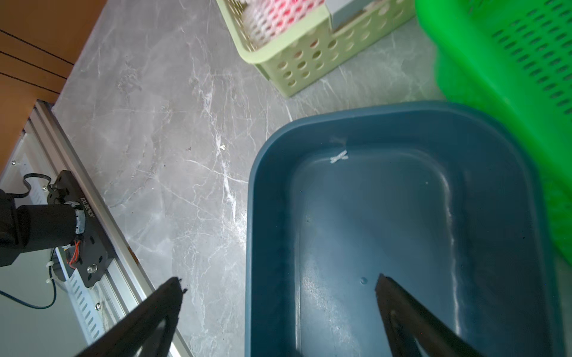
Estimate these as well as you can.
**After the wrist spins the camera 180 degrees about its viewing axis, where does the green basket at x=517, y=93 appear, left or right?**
Left.

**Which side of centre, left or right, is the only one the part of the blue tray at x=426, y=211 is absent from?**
Left.

